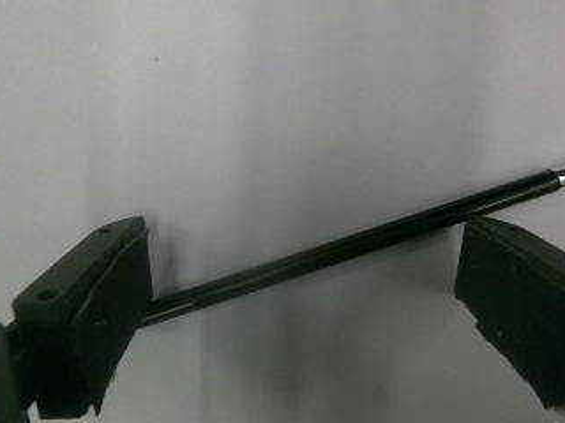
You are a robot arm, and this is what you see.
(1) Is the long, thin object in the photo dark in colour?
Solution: Yes, the long, thin object is dark in colour.
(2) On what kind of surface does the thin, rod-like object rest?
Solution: The thin, rod-like object rests on a plain, pale surface.
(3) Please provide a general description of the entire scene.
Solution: A slender, glossy black rod with a silvery part at its right end lies diagonally across a plain, pale surface. Two dark gripper fingers are visible at the lower left and the right of the view, and soft shadows fall on the surface.
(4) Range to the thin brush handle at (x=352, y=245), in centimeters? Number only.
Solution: 10
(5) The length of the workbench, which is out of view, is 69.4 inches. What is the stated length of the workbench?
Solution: 69.4 inches
